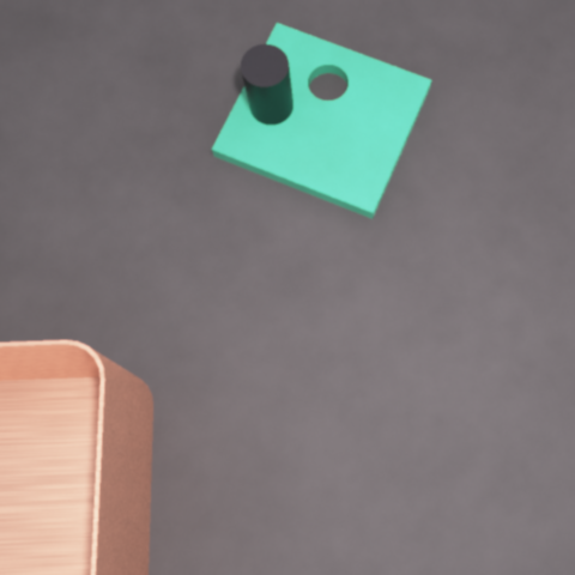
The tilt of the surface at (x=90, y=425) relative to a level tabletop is 0 deg.
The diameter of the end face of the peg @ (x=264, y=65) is 3 centimetres.
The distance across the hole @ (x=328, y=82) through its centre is 3 centimetres.
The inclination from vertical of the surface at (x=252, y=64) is 90 deg.
